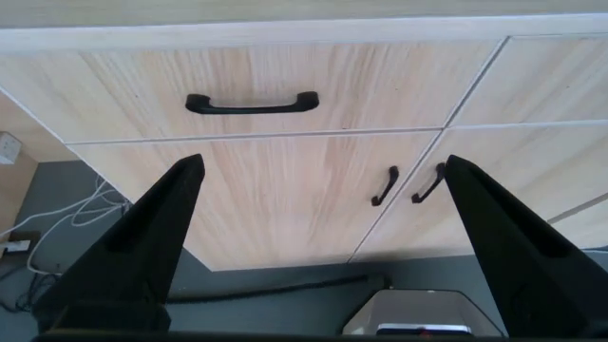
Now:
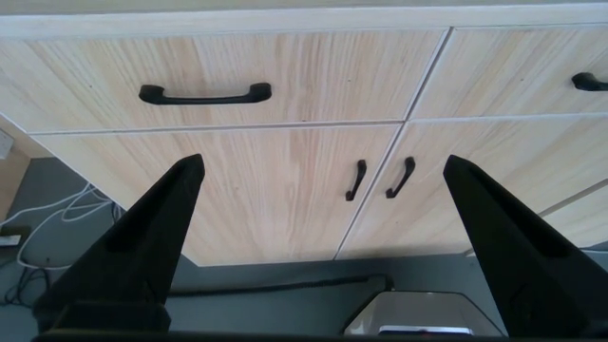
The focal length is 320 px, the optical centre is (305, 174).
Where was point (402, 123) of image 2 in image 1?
[441, 129]
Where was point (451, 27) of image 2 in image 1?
[509, 36]
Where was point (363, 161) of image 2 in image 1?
[395, 168]
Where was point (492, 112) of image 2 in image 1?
[531, 119]
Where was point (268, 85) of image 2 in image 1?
[315, 95]
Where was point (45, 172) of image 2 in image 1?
[54, 176]
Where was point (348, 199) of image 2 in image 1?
[374, 204]
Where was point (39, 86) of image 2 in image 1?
[85, 97]
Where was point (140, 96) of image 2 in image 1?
[185, 106]
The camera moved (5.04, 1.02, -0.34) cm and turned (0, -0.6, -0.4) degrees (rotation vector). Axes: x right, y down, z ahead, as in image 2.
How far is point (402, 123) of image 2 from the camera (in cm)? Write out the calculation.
Same point in image 1: (441, 129)
Lens distortion: small
Corrected for the turn = (441, 129) rotated by (0, 0.6, 0.4) degrees = (445, 130)
Disparity in x = 445 − 402 = 43 px
Pixels from centre = 445 − 305 = 140 px
Depth = (focal length × move right − pixels from centre × move ahead) / disparity = (320 × 5.04 − 140 × (-0.34)) / 43 = (1612.8 − (-47.6)) / 43 = 1660.4 / 43 = 38.6 cm
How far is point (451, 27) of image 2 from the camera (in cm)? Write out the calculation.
Same point in image 1: (509, 36)
Lens distortion: small
Corrected for the turn = (509, 36) rotated by (0, 0.6, 0.4) degrees = (515, 37)
Disparity in x = 515 − 451 = 64 px
Pixels from centre = 515 − 305 = 210 px
Depth = (focal length × move right − pixels from centre × move ahead) / disparity = (320 × 5.04 − 210 × (-0.34)) / 64 = (1612.8 − (-71.4)) / 64 = 1684.2 / 64 = 26.3 cm
